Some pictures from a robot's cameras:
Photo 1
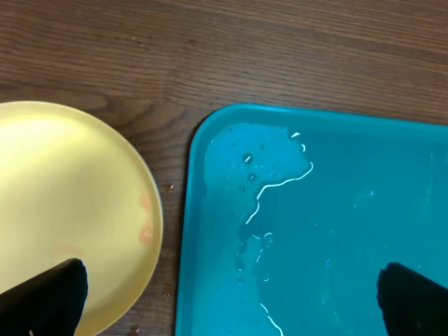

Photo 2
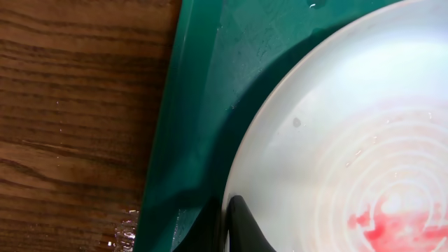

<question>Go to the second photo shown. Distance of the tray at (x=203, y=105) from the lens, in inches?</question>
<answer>3.9</answer>
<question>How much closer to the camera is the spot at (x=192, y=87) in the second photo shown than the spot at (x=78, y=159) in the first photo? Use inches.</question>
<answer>5.9</answer>
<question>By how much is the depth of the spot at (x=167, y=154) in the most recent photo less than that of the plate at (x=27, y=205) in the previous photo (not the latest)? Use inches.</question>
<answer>5.7</answer>
